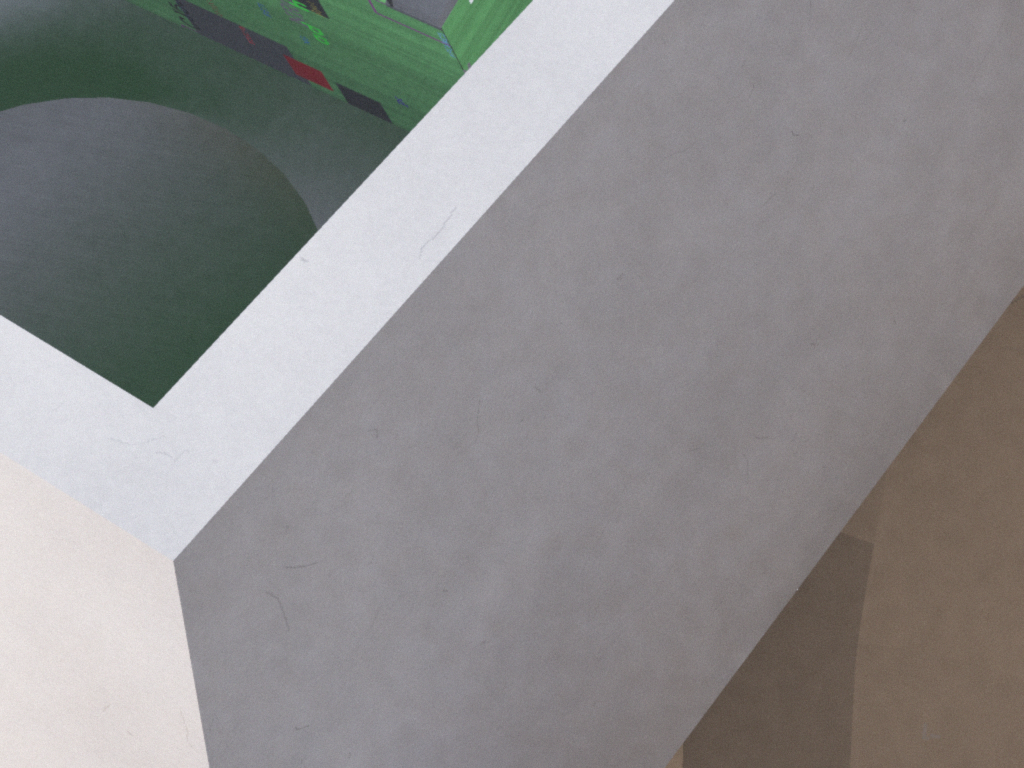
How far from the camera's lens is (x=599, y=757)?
1.564 feet

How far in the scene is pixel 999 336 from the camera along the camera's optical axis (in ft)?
1.891

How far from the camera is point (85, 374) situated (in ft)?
0.990

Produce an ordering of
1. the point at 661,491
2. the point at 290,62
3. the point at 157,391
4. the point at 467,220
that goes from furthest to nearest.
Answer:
1. the point at 157,391
2. the point at 290,62
3. the point at 661,491
4. the point at 467,220

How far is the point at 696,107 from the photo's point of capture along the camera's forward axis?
357 mm

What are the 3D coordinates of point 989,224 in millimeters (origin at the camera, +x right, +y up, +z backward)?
(88, 29, -530)

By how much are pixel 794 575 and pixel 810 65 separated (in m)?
0.166

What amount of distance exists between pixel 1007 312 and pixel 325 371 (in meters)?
0.302

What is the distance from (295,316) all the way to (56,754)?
3.14 inches

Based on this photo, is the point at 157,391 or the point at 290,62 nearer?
the point at 290,62

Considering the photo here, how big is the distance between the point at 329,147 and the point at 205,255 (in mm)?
35

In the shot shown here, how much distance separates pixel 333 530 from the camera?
0.323m

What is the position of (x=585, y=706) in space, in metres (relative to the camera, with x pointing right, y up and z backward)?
(0.012, -0.051, -0.453)

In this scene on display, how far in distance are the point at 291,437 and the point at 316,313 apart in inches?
0.59

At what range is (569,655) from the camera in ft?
1.413

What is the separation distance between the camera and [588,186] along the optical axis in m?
0.338

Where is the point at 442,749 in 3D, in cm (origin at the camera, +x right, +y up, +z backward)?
(-1.0, -5.1, -39.9)

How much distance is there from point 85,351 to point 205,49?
7.6 centimetres

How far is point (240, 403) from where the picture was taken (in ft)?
0.984

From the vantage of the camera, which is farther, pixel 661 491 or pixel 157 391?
pixel 157 391

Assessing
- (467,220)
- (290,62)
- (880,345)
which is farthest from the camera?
(880,345)

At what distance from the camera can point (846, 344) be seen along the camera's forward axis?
1.582ft
